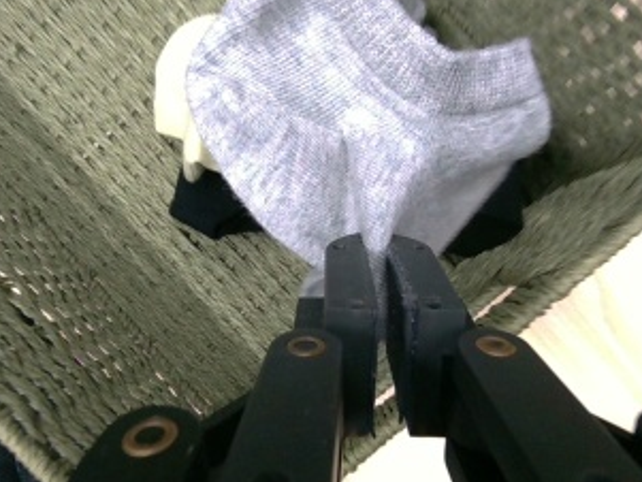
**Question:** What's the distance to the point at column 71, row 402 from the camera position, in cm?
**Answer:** 19.3cm

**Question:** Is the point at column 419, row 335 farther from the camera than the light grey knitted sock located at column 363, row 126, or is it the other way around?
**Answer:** The light grey knitted sock located at column 363, row 126

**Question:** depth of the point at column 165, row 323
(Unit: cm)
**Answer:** 27.2cm

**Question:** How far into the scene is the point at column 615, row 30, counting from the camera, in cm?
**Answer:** 16.1cm

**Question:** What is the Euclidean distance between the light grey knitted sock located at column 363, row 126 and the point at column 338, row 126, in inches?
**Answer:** 0.3in

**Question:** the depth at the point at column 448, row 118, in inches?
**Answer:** 5.0in

